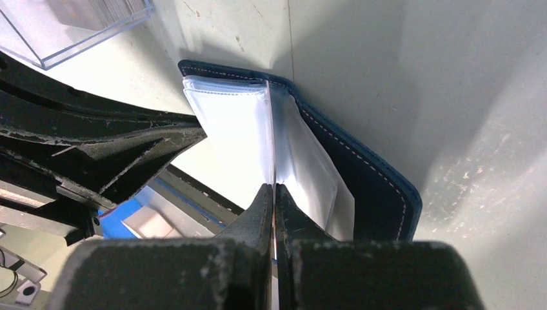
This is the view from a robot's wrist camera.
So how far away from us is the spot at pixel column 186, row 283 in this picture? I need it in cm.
Approximately 3.1cm
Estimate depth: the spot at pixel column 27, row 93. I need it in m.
Approximately 0.124m
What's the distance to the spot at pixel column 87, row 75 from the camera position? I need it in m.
Approximately 0.299m
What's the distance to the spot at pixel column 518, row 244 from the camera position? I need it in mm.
Approximately 111mm
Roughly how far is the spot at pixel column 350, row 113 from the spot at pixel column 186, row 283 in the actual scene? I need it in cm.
Approximately 10.2cm
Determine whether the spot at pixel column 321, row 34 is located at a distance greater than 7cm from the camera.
Yes
